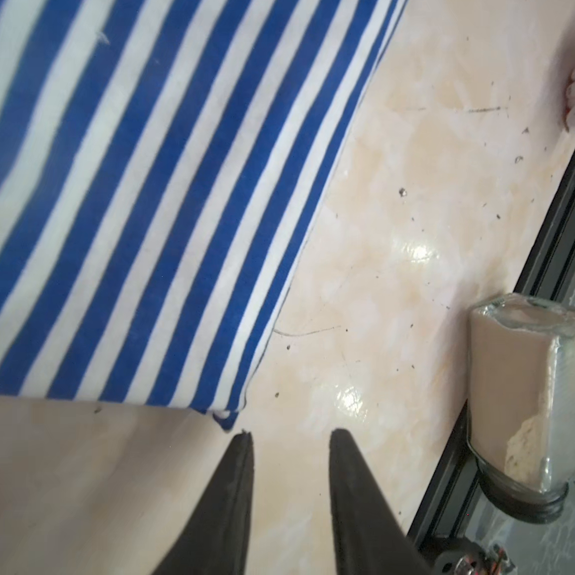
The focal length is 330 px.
Q: If the striped cloth seen at column 72, row 146 were shoved to the left across the picture, would it head toward the middle or the edge?
[1] the middle
[2] the edge
A: 2
Q: To make the centring error on the striped cloth seen at column 72, row 146 worse, should the camera be rotated right or left?
[1] left
[2] right
A: 2
